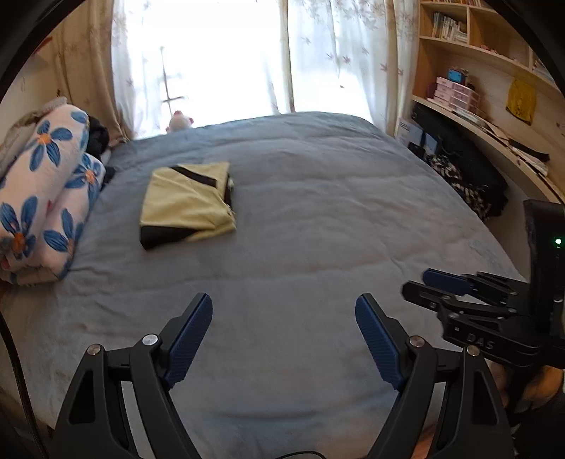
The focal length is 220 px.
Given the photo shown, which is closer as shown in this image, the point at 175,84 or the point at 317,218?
the point at 317,218

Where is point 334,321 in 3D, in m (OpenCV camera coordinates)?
(0.105, 0.157, 0.396)

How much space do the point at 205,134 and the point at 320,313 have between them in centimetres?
108.6

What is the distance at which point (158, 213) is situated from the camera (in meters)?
0.554

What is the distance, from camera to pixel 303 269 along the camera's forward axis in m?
0.481

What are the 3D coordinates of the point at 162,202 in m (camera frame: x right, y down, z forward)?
(-0.351, -0.113, 0.578)

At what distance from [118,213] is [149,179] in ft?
0.663

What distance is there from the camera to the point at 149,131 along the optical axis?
1.141m

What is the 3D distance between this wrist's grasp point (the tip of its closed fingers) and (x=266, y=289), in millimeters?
328

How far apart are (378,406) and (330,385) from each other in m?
0.104

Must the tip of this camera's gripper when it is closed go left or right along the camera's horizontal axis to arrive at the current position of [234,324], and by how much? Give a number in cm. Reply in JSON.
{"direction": "left", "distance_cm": 9.0}

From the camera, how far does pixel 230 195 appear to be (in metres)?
0.666

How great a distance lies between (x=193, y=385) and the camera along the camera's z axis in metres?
0.308

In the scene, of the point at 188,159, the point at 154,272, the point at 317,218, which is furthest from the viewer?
the point at 188,159

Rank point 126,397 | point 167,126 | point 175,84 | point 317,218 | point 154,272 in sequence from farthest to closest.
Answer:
point 167,126 → point 175,84 → point 317,218 → point 154,272 → point 126,397

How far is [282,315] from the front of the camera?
40.8 centimetres

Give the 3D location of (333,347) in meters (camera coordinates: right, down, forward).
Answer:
(0.097, 0.197, 0.359)

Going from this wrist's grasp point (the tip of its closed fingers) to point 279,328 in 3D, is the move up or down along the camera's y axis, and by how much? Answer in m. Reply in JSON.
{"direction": "down", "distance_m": 0.131}

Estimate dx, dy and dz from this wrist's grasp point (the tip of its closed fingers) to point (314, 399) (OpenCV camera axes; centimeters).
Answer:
(5.7, 23.3, 16.4)

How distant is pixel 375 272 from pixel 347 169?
0.441 metres

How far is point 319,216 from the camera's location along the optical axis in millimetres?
594

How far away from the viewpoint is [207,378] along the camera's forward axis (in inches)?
12.60

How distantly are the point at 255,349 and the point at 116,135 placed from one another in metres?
1.494

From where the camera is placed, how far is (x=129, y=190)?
726 mm

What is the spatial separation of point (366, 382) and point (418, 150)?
1.426m

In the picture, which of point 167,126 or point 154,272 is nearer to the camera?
point 154,272
